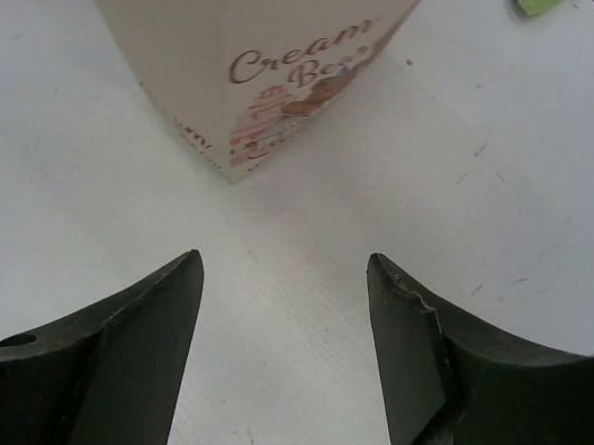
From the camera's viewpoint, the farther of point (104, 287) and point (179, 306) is point (104, 287).
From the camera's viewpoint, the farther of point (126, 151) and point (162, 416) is point (126, 151).
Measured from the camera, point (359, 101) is 421 millimeters away.
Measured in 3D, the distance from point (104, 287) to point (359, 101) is 283 millimeters.
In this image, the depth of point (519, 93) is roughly 437 millimeters.
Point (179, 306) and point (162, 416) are 28 millimeters apart.
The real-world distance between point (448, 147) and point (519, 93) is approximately 101 millimeters.
